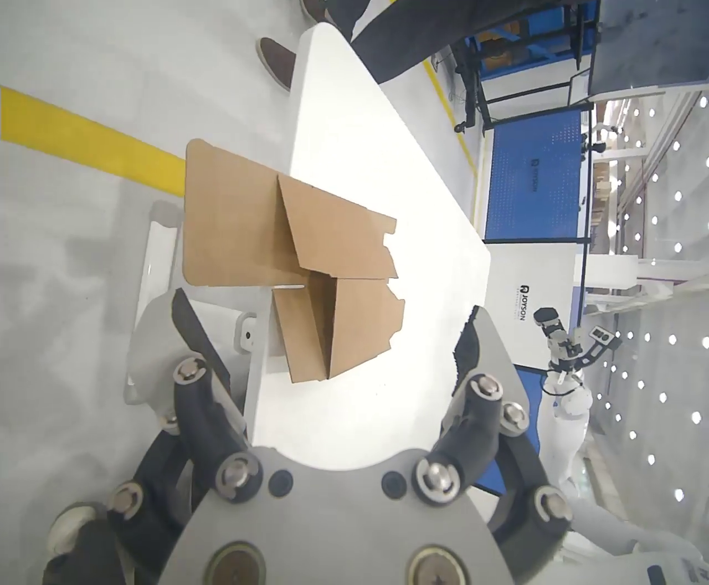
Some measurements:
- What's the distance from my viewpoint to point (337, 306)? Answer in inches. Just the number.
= 8
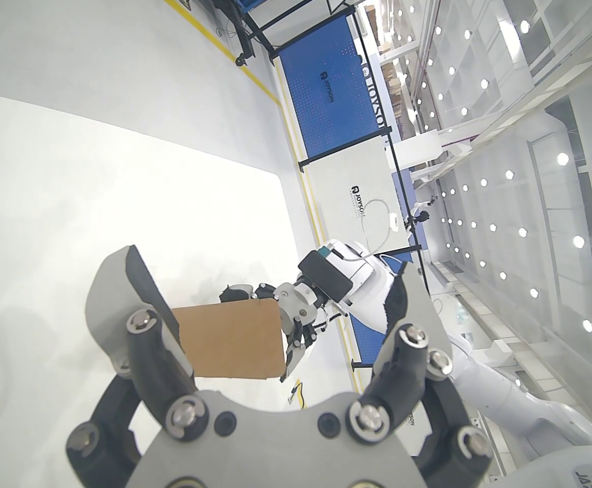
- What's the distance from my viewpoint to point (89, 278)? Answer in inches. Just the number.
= 9
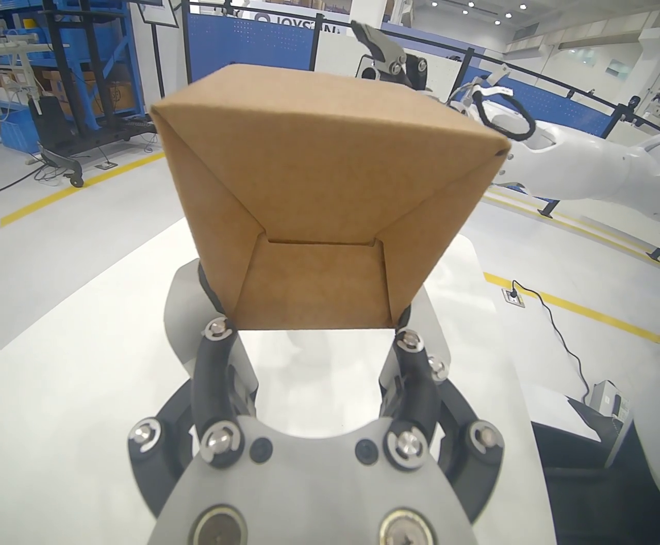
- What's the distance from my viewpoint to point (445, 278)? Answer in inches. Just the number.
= 19
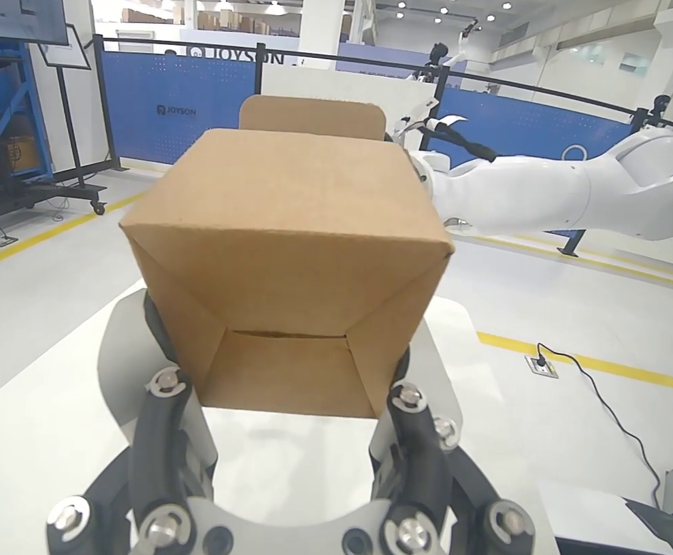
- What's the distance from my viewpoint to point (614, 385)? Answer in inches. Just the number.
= 62
